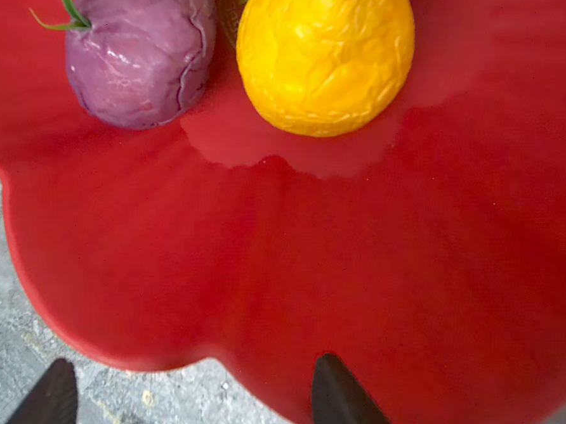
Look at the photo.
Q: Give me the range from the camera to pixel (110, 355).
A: around 4.6 inches
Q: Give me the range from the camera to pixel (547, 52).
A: around 5.4 inches
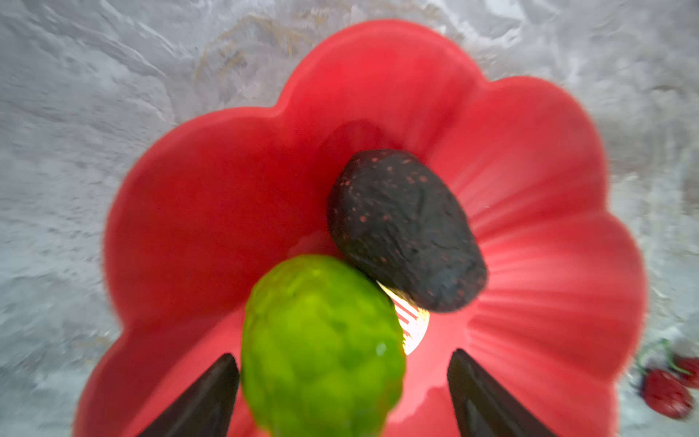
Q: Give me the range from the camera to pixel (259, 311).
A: around 3.6 inches
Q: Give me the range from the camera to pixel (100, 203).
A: around 4.8 inches
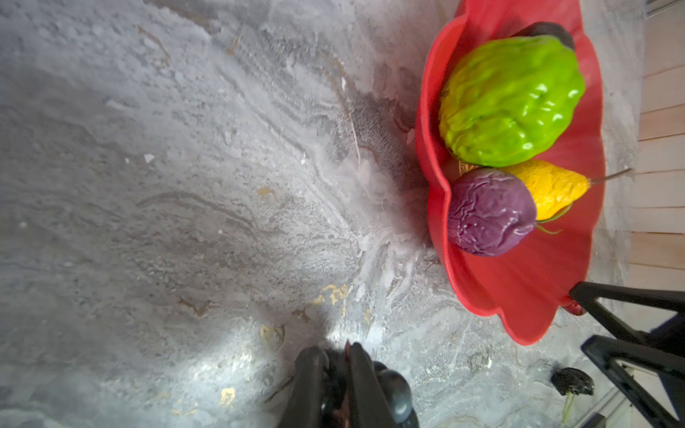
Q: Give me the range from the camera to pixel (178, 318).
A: around 4.4 inches
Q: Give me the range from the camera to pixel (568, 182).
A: around 7.1 inches
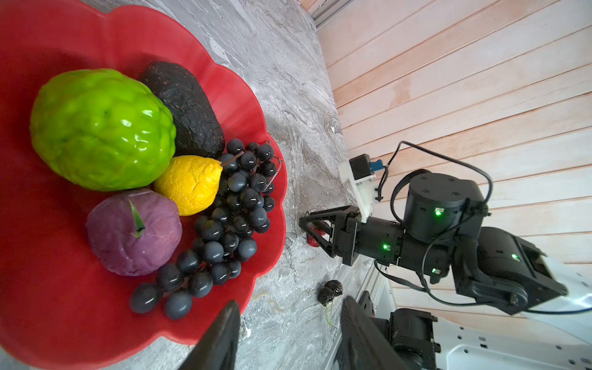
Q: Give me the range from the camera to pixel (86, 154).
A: around 4.5 inches
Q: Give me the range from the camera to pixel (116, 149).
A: around 4.7 inches
